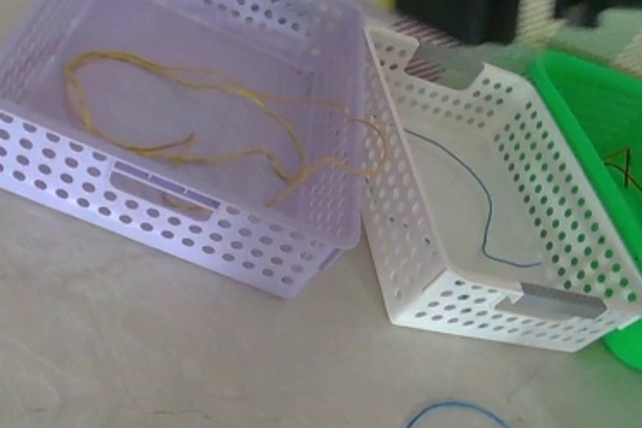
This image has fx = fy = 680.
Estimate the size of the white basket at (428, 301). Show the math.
Actual size ~ 32.2 cm
Opposite edges: (366, 30), (545, 347)
Size in pixels = sqrt((545 - 366)**2 + (347 - 30)**2) = 364 px
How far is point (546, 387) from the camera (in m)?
0.544
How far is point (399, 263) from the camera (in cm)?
51.3
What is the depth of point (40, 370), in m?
0.389
